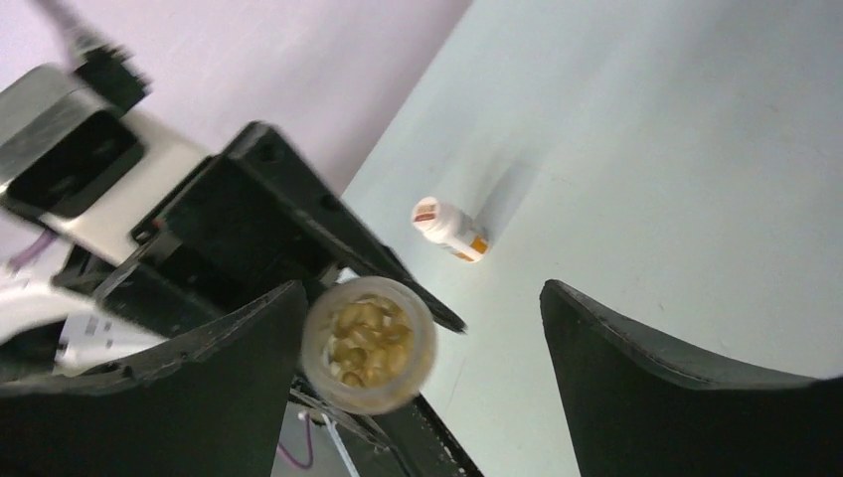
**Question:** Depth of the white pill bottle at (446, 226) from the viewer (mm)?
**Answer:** Its depth is about 480 millimetres.

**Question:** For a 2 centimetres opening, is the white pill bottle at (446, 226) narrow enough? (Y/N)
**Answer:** N

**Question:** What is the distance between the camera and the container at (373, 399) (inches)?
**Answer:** Roughly 6.4 inches from the viewpoint.

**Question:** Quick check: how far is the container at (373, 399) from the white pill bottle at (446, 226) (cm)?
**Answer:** Roughly 33.0 centimetres in a straight line.

